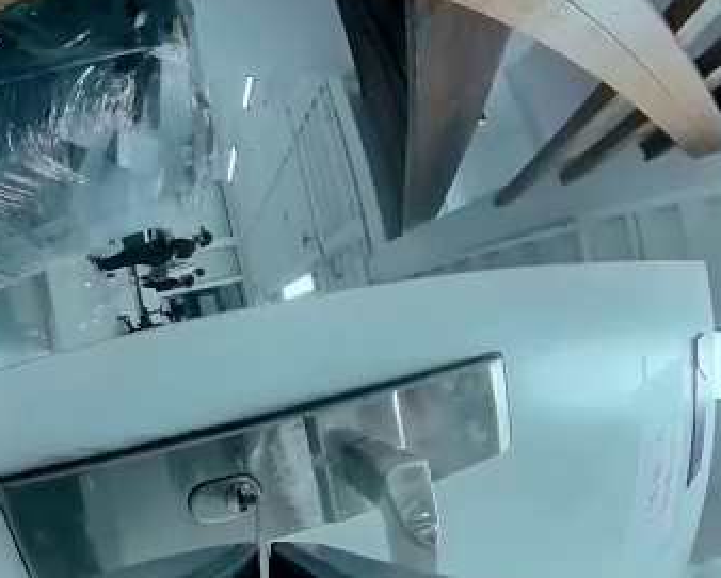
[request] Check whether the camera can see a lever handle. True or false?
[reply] true
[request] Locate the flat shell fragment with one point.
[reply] flat shell fragment not visible
